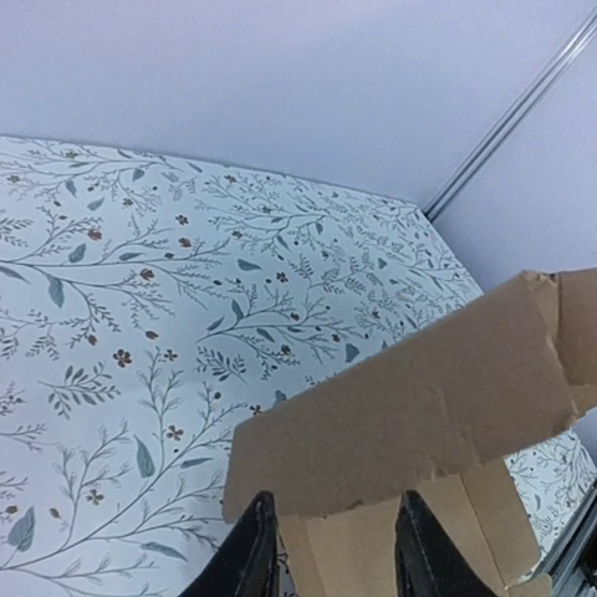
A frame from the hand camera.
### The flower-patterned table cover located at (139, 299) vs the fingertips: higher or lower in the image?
higher

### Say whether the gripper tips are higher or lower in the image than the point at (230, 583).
higher

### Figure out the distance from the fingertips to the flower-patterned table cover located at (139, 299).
approximately 13.7 inches

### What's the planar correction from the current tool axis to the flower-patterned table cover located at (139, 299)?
7.6 inches left and 3.1 inches down

